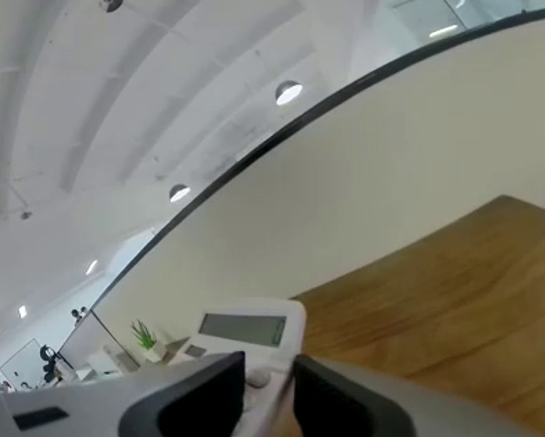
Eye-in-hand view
**distance from camera to the point at (131, 350) in m?**
0.64

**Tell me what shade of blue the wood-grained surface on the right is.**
The wood-grained surface isn't blue; it is brown.

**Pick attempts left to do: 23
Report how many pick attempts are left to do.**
There are 23 pick attempts left to do.

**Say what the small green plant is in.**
The small green plant is in a white pot.

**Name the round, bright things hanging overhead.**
Ceiling lights

**i need the depth for the calculator at (243, 328)
(in m)**
0.12

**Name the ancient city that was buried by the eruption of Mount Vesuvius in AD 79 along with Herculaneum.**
Pompeii was buried along with Herculaneum by the eruption of Mount Vesuvius in AD 79.

**Say which is more distant from the camera: the point at (219, 113) or the point at (207, 57).**
point at (219, 113)

